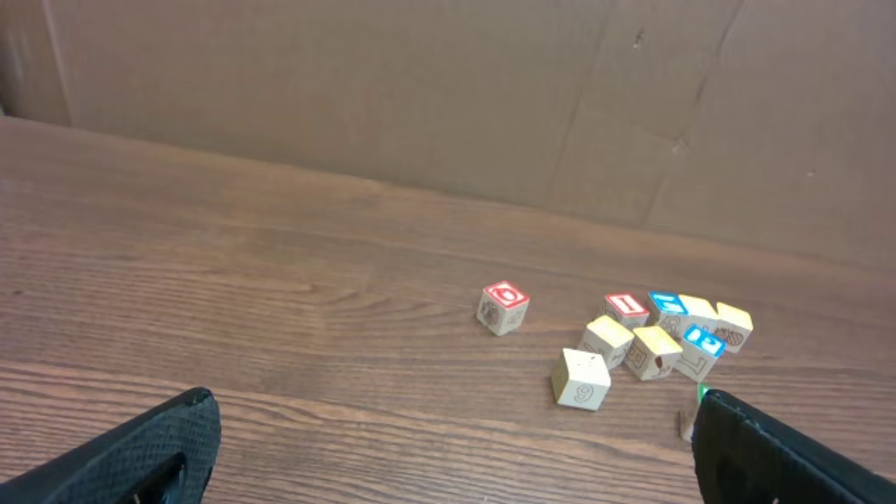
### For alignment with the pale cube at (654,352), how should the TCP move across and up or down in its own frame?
161 mm right, then 153 mm down.

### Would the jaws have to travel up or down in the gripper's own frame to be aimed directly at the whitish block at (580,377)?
Down.

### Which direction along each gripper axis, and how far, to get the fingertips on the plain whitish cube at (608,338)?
126 mm right, then 145 mm down, then 222 mm forward.

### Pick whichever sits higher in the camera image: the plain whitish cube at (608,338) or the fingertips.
The plain whitish cube at (608,338).

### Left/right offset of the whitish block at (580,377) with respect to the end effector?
91 mm right.

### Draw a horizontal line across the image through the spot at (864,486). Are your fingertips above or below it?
Above.

